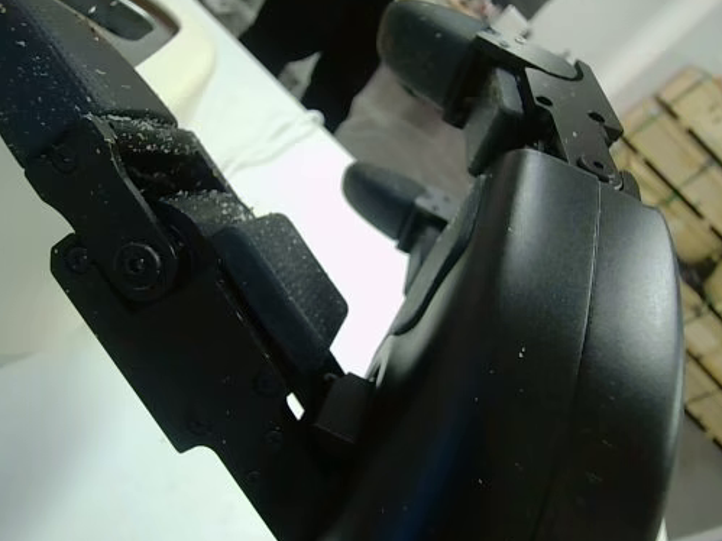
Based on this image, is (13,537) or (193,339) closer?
(193,339)

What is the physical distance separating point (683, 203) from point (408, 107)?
1.866 meters

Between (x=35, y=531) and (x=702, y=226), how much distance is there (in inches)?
133.73

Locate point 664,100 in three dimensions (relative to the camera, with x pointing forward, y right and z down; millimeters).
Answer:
(2560, 1864, -1042)

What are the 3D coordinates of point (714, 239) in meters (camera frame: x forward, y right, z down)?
(2.662, 2.229, -0.196)

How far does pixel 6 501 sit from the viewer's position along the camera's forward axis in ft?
0.639

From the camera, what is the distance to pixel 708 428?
286.1cm

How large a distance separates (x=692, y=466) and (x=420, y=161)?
7.866ft

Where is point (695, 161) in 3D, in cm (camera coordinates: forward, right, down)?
(258.7, 206.4, -67.4)

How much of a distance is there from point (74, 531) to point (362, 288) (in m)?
0.279

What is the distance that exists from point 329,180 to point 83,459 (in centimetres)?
36.1

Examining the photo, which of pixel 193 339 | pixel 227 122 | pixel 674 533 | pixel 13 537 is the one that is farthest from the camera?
pixel 674 533

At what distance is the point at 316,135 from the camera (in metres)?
0.545

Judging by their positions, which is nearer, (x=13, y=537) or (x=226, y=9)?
(x=13, y=537)

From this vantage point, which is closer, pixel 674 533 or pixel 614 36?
pixel 674 533

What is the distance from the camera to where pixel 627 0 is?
268.3cm

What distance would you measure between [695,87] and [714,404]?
2.023 meters

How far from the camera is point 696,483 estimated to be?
244.1cm

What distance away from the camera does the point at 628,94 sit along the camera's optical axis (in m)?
2.763

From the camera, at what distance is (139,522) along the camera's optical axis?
21.7cm

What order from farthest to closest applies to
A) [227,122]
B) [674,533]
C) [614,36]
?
[614,36]
[674,533]
[227,122]

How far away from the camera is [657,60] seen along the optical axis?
2647mm

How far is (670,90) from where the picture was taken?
2537mm
